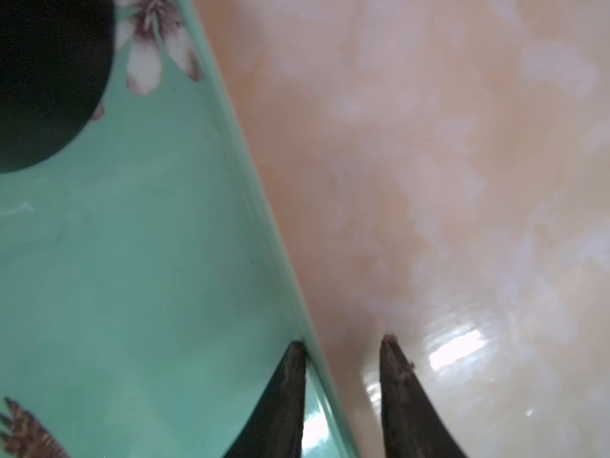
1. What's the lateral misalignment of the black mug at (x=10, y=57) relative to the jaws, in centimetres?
left 8.9 cm
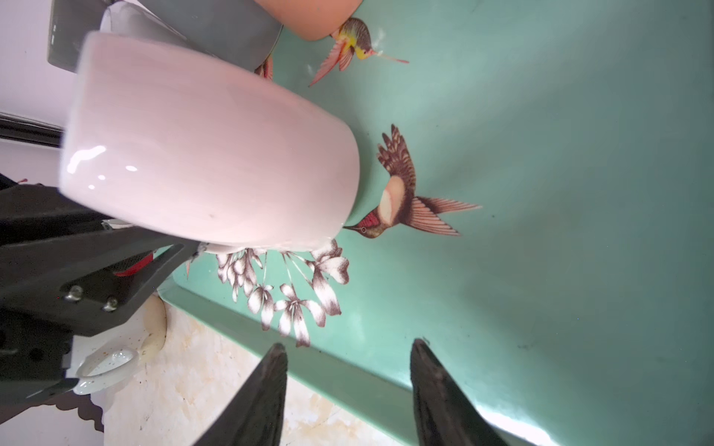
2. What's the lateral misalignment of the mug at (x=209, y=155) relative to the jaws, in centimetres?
left 5.0 cm
